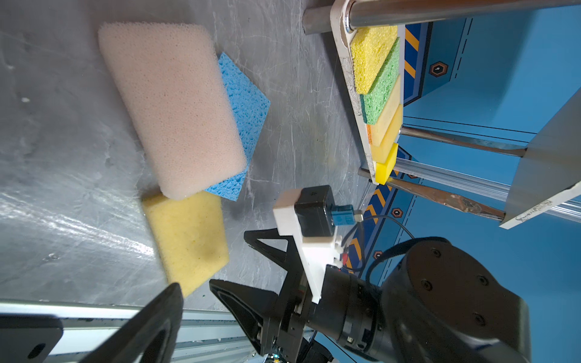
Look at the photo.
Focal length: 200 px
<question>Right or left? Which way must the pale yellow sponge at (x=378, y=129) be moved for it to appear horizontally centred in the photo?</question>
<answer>left</answer>
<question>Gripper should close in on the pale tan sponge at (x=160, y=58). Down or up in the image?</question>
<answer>up</answer>
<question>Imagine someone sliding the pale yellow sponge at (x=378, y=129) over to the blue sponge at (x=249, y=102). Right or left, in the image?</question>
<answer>left</answer>
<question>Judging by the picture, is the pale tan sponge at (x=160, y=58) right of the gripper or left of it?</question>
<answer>left</answer>
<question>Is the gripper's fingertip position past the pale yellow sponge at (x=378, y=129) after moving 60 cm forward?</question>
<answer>yes</answer>
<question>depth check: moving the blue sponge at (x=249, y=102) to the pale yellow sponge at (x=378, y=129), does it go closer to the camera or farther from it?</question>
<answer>farther</answer>
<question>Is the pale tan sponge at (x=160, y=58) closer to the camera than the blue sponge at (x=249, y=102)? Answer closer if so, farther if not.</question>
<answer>closer</answer>
